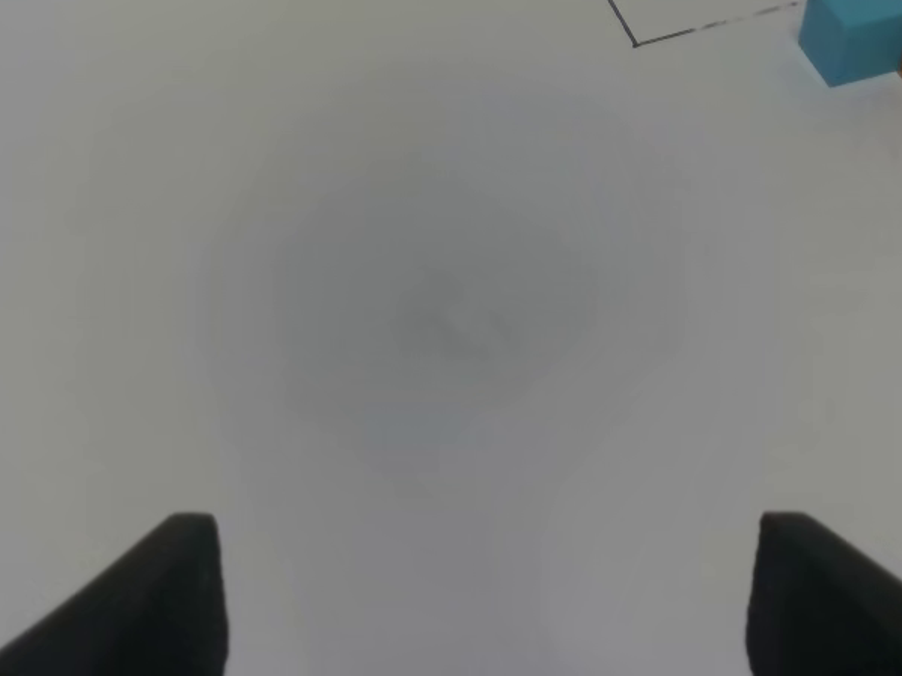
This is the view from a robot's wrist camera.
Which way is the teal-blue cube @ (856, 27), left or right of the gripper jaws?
Right
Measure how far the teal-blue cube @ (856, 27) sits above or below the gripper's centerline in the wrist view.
Up: 1.3 inches
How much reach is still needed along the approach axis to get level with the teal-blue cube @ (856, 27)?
13.3 inches
